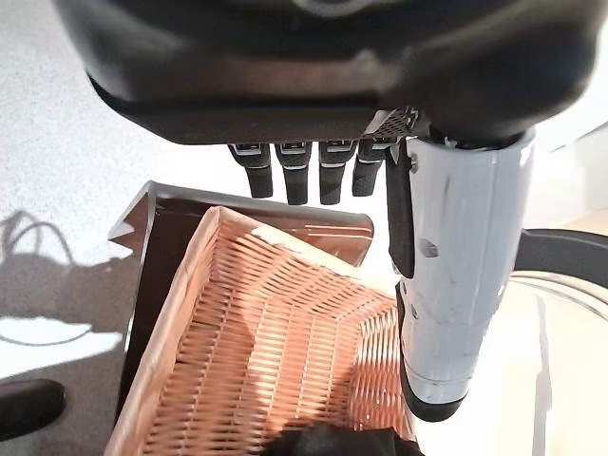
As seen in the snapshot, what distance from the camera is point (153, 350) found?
158 mm

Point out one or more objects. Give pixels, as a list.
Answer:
- basket (267, 332)
